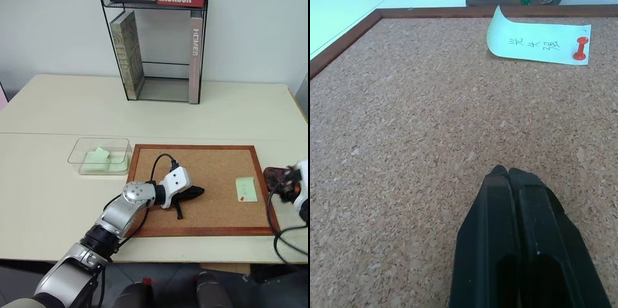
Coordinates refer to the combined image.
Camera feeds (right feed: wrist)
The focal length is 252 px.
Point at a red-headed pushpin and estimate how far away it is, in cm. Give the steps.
Location: (580, 48)
Opposite edges: (578, 59), (582, 37)
Apparent size = √((582 - 578)² + (59 - 37)²) = 22 px
True size ≈ 1.3 cm
Depth = focal length · true size / apparent size = 252 · 1.3 / 22 = 14.9 cm
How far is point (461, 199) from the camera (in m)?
0.104
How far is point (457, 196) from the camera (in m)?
0.106
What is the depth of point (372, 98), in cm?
15.8
